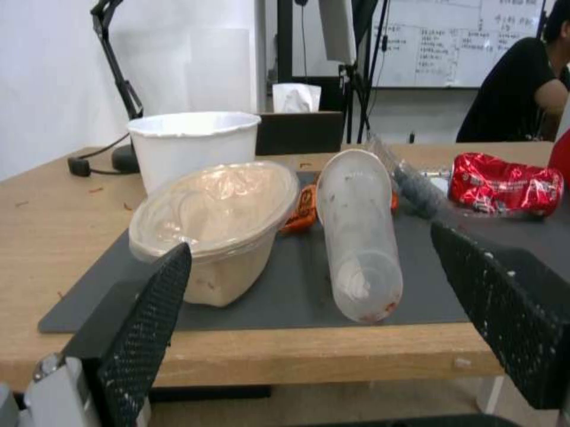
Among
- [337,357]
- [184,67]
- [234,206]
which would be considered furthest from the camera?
[184,67]

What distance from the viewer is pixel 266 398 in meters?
1.130

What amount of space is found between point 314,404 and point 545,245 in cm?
93.6

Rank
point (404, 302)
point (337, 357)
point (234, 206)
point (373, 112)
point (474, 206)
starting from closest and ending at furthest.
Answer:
point (337, 357) → point (404, 302) → point (234, 206) → point (474, 206) → point (373, 112)

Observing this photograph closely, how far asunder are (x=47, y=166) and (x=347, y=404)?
1099mm

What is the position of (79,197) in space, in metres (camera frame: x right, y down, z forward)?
(-0.358, -0.025, 0.502)

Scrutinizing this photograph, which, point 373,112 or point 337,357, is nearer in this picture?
point 337,357

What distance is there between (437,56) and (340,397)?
2292mm

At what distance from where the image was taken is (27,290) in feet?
0.956

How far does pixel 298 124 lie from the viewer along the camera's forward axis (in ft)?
2.346

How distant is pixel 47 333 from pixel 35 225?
0.783 feet

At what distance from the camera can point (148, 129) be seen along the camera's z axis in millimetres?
534

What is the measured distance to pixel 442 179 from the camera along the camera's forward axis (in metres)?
0.549

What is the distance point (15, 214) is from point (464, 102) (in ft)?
10.637

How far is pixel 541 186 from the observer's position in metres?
0.395

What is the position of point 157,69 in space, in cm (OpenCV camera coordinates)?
(-33.8, -29.4, 76.4)

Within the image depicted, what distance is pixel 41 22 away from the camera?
723 mm

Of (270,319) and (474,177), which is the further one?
(474,177)

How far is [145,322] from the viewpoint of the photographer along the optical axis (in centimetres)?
8.3

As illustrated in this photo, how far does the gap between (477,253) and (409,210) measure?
0.368m

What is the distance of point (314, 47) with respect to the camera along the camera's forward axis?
97.71 inches

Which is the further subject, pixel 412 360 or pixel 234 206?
pixel 234 206

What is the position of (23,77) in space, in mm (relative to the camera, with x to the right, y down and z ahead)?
(-688, -276, 756)
